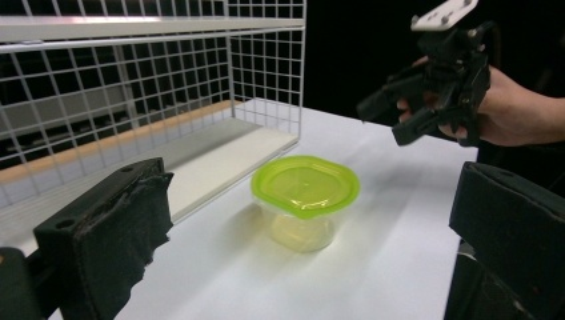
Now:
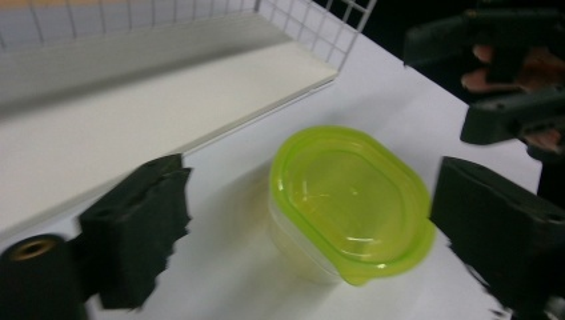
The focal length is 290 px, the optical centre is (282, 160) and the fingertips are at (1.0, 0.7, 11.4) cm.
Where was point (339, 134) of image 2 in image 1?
[291, 160]
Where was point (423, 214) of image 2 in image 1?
[351, 181]
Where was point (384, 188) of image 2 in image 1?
[325, 178]
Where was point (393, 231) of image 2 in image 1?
[335, 194]
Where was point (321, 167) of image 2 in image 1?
[284, 179]
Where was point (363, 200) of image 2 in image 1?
[312, 186]
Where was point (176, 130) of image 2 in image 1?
[192, 192]
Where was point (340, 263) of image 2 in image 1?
[298, 212]
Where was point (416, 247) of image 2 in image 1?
[348, 194]
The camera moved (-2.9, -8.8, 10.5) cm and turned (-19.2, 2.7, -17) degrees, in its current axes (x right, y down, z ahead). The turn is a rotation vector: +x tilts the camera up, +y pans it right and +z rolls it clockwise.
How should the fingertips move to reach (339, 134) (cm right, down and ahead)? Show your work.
In image 1: (291, 160)
Lens distortion: small
Corrected for the turn = (291, 160) rotated by (19.2, -2.7, 17) degrees = (292, 61)
Parallax in y = 61 − 134 = -73 px
Pixels from centre = 61 − 160 = -99 px
Depth = (focal length × move down − pixels from centre × move ahead) / parallax = (290 × (-8.8) − (-99) × 10.5) / (-73) = (-2552 − (-1039.5)) / (-73) = -1512.5 / (-73) = 20.7 cm
Right of the camera = (x − centre x) × depth / focal length = (339 − 282) × 20.7 / 290 = 4.1 cm
Down from the camera = (y − centre y) × depth / focal length = (134 − 160) × 20.7 / 290 = -1.9 cm
From the fingertips = (right, down, depth) − fingertips = (4.1, -1.9, 20.7) − (1.0, 0.7, 11.4) = (3.1, -2.6, 9.3) cm
Between the fingers? no
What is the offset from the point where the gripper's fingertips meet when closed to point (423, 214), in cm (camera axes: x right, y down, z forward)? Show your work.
In image 1: (351, 181)
Lens distortion: small
Corrected for the turn = (351, 181) rotated by (19.2, -2.7, 17) degrees = (343, 102)
Parallax in y = 102 − 214 = -112 px
Pixels from centre = 102 − 160 = -58 px
Depth = (focal length × move down − pixels from centre × move ahead) / parallax = (290 × (-8.8) − (-58) × 10.5) / (-112) = (-2552 − (-609)) / (-112) = -1943 / (-112) = 17.3 cm
Right of the camera = (x − centre x) × depth / focal length = (423 − 282) × 17.3 / 290 = 8.4 cm
Down from the camera = (y − centre y) × depth / focal length = (214 − 160) × 17.3 / 290 = 3.2 cm
From the fingertips = (right, down, depth) − fingertips = (8.4, 3.2, 17.3) − (1.0, 0.7, 11.4) = (7.4, 2.5, 5.9) cm
Between the fingers? no
